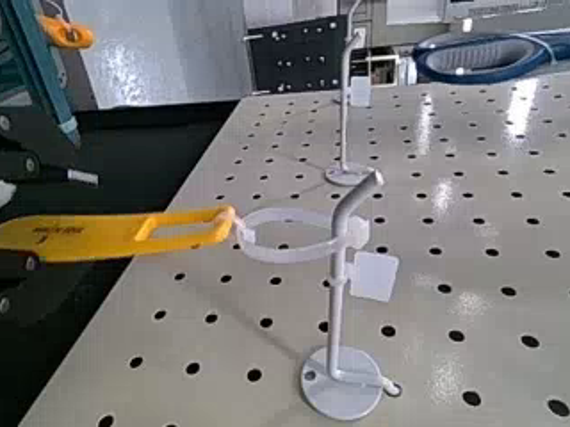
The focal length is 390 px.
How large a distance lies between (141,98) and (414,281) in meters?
2.41

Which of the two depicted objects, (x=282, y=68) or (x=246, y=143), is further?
(x=282, y=68)

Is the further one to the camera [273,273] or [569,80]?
[569,80]

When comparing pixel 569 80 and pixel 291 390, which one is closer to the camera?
pixel 291 390

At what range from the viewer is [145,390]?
0.16 m

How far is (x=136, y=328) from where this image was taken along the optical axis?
0.634ft

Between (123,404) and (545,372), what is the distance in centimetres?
17.3

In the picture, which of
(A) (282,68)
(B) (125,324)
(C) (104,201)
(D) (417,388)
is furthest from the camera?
(A) (282,68)

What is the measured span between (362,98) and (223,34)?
13.514 ft

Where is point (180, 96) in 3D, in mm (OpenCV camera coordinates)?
(-809, -906, 2930)

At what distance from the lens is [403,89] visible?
1.477 feet

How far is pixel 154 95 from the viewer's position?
2.47 m

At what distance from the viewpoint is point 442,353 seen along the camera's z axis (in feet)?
0.56

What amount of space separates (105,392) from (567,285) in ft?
0.73

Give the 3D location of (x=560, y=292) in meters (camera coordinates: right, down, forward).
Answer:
(0.130, 0.038, 0.192)

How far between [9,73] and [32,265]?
30.9 cm

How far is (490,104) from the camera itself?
39.0 centimetres

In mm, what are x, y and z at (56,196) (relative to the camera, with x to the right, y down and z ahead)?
(-220, -16, 354)

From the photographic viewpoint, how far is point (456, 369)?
0.537ft

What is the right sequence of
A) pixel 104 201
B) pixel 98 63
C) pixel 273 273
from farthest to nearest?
1. pixel 98 63
2. pixel 104 201
3. pixel 273 273

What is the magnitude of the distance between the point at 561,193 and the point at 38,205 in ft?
1.35

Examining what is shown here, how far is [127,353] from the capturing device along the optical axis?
18.1 cm

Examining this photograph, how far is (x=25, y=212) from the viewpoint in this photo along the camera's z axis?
32.7cm
